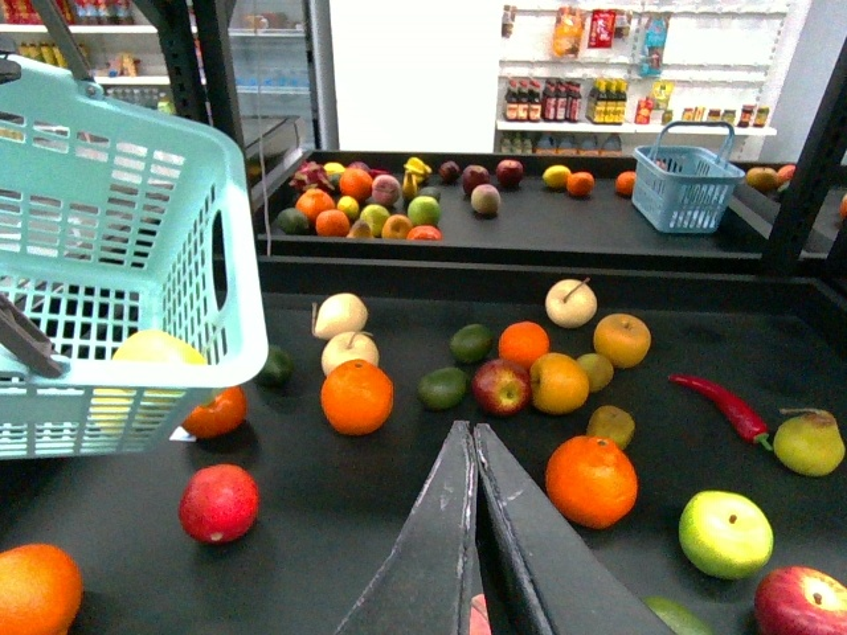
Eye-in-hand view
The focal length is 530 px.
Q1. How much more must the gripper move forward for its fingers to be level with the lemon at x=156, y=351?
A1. 283 mm

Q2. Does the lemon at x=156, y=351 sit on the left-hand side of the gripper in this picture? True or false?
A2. true

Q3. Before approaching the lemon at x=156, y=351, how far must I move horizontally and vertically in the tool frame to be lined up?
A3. left: 227 mm, then down: 164 mm

